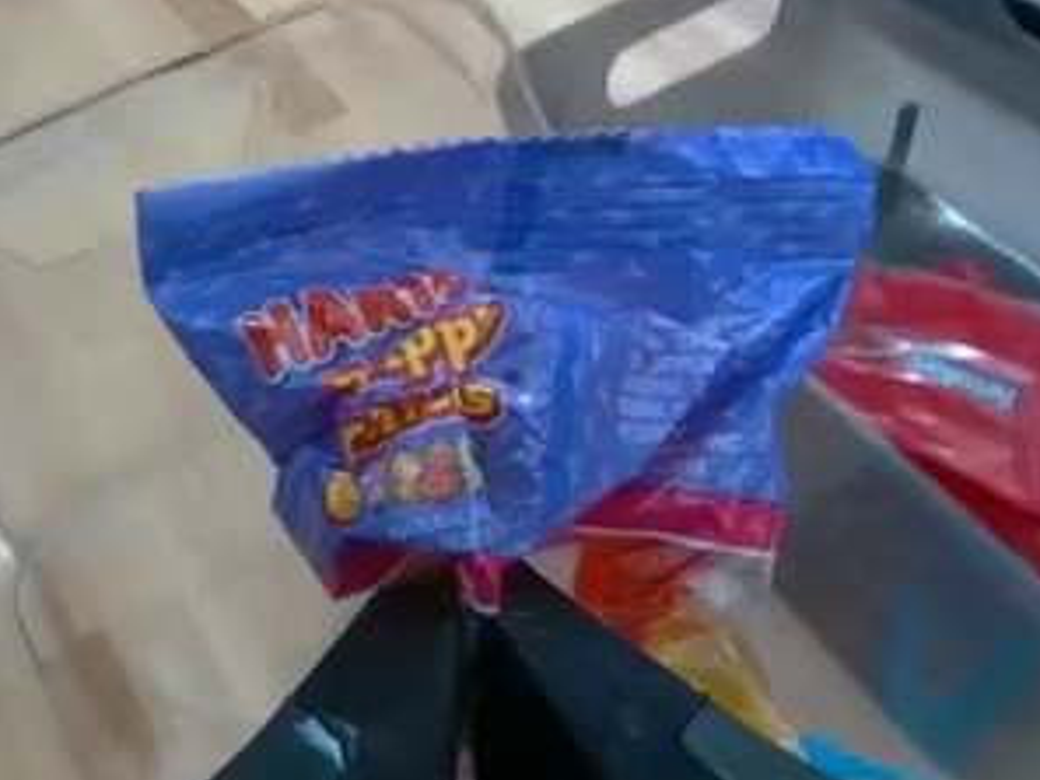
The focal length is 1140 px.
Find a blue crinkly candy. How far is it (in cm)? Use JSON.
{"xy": [502, 365], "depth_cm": 9.9}
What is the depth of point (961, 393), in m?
0.26
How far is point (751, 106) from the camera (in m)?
0.32
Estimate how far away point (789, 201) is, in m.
0.10
